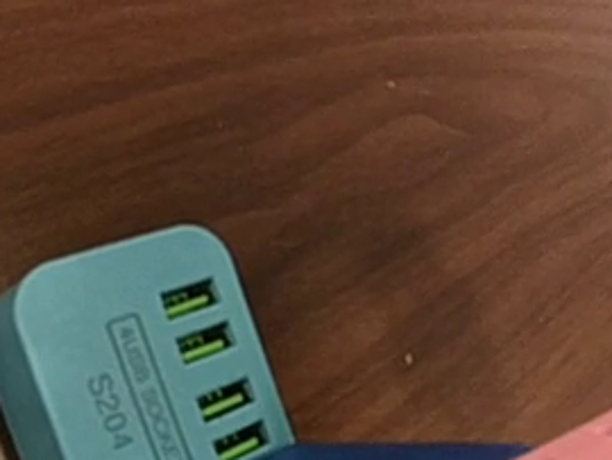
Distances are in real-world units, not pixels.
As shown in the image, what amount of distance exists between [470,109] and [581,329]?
0.10 m

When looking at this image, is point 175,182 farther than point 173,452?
Yes

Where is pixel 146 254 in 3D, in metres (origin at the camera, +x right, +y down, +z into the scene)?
(-0.031, 0.005, 0.149)

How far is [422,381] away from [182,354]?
0.10 m

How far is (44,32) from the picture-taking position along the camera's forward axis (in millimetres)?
181

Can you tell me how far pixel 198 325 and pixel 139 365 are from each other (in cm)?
1.6

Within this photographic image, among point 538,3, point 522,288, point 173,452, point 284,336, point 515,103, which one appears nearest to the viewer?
point 173,452

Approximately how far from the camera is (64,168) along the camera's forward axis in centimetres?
17.6

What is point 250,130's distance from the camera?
8.33 inches

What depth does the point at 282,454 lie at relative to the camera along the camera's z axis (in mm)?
146

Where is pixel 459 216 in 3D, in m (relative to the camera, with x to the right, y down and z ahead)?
(0.052, -0.005, 0.255)

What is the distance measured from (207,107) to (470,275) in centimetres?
10.5

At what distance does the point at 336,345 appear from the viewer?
0.21 metres

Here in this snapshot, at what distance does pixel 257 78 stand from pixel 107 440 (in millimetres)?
120

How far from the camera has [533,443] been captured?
0.25 meters

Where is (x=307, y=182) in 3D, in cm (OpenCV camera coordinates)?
(0.0, -1.4, 21.9)

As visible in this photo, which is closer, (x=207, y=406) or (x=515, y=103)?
(x=207, y=406)

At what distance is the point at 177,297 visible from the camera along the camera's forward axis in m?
0.15

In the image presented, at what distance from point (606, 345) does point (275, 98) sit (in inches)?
6.78

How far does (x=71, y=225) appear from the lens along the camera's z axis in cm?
17.3

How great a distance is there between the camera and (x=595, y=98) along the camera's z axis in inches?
13.32

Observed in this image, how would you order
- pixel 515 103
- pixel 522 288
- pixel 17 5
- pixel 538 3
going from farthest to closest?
pixel 538 3, pixel 515 103, pixel 522 288, pixel 17 5

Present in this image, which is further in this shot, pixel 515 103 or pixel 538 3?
pixel 538 3
